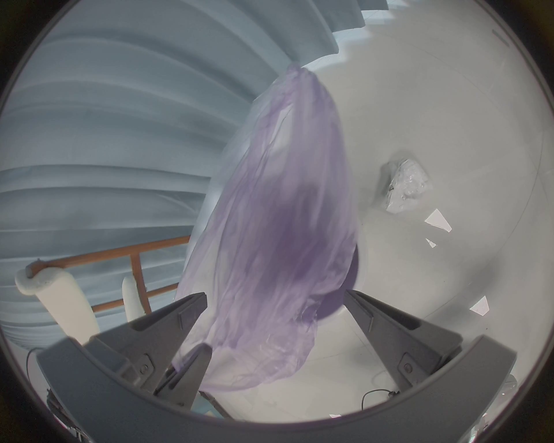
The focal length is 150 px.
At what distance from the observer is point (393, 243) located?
0.994 ft

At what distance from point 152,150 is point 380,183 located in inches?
22.27

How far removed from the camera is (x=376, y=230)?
327 millimetres

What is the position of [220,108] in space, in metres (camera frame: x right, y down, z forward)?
(-0.130, -0.263, 0.282)

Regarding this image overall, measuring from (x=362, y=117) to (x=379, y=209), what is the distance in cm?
24.6

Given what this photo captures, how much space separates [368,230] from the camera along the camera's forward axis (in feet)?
1.114

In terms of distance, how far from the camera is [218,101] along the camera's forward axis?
0.896 feet

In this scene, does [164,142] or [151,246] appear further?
[151,246]

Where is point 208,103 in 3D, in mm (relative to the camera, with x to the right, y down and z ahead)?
(-147, -256, 253)

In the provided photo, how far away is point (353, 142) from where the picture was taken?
0.335 m

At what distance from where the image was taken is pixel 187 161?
14.64 inches

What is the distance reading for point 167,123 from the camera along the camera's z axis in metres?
0.282

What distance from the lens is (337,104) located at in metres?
0.339

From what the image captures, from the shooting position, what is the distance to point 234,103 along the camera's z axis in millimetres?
317

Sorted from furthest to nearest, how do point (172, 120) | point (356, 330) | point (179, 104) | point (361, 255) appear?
point (356, 330)
point (172, 120)
point (179, 104)
point (361, 255)

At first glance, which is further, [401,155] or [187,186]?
[187,186]

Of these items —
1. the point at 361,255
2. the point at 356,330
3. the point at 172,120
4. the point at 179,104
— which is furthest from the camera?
the point at 356,330

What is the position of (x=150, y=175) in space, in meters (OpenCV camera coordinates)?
(-0.333, -0.124, 0.313)

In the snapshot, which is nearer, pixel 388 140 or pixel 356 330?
pixel 388 140

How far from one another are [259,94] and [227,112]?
0.157 meters

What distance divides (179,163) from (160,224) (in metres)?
0.236

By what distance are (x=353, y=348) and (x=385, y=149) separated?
0.596m

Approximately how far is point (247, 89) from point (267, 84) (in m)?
0.060
